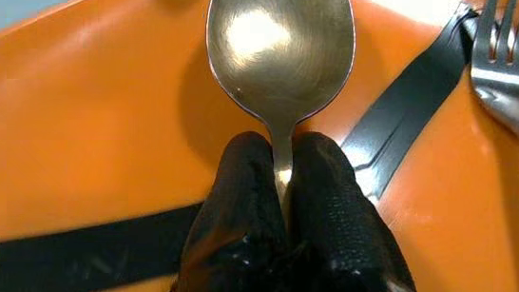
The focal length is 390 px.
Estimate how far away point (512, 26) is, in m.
0.131
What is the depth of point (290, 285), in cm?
6.6
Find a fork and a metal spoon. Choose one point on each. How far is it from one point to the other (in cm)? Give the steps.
Fork: at (516, 76), depth ≈ 11.9 cm
Metal spoon: at (280, 29), depth ≈ 10.7 cm
Difference across the image ≈ 7.6 cm
Depth difference = 11.9 − 10.7 = 1.2 cm
Total distance = √(difference across the image² + depth difference²) = √(7.6² + 1.2²) = 7.7 cm
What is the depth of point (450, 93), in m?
0.125
